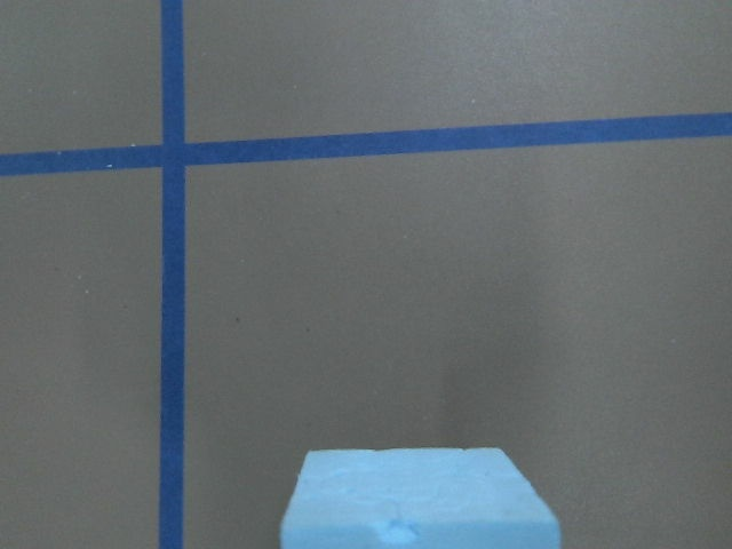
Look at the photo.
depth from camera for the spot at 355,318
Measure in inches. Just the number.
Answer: 8.6
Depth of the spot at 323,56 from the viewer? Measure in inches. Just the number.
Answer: 9.1
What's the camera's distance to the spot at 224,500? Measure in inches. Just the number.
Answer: 8.5
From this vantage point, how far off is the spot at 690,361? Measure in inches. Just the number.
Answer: 8.4
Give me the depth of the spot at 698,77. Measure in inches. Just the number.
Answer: 8.8
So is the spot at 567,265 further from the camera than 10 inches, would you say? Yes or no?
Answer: no
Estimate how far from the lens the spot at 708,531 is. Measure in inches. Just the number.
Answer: 8.1
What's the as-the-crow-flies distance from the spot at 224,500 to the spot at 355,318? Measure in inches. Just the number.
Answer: 3.6
